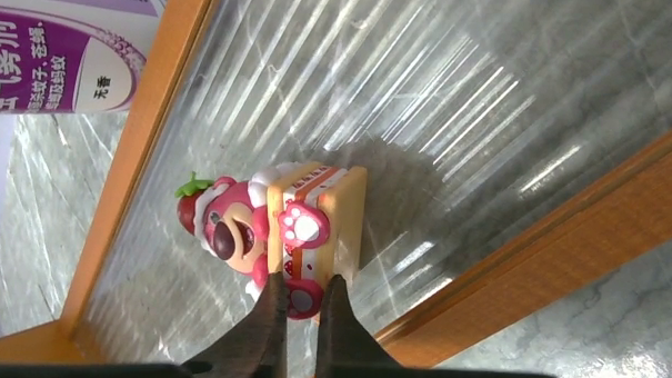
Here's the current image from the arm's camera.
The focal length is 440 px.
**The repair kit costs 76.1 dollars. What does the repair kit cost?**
The repair kit costs 76.1 dollars.

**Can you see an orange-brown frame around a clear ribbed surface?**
Yes, you can.

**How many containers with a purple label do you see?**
You see one container with a purple label.

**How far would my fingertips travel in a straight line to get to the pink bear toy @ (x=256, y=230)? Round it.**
3 cm

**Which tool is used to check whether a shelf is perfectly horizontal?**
A spirit level

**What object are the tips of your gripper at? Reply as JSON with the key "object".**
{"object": "pink bear toy with a cake slice"}

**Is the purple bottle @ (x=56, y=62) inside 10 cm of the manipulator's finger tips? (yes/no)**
no

